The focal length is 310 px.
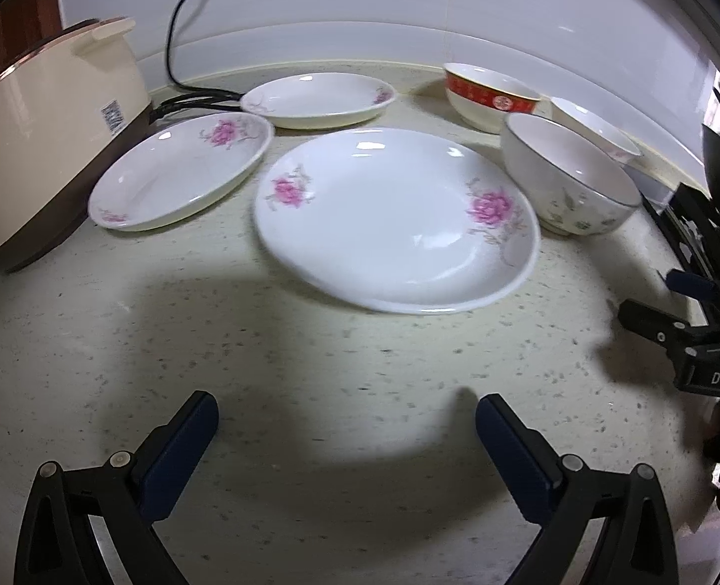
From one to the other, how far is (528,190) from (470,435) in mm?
143

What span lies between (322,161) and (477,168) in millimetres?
101

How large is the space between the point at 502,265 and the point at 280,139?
205 mm

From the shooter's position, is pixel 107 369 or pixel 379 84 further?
pixel 379 84

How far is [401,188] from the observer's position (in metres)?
0.188

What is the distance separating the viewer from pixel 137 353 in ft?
0.396

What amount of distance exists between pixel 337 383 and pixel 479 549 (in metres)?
0.092

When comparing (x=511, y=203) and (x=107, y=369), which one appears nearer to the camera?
(x=107, y=369)

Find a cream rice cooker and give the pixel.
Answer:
(38, 162)

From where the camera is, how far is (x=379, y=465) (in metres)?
0.101

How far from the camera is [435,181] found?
7.48 inches

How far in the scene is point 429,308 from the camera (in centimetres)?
11.7

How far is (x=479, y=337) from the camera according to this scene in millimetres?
135

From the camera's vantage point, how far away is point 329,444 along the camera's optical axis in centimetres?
10.5

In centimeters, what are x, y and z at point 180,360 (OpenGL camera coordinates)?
(-8.3, -3.1, -12.1)

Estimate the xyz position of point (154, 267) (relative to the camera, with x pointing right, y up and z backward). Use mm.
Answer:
(-124, 16, -154)

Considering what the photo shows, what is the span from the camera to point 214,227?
17.3 centimetres
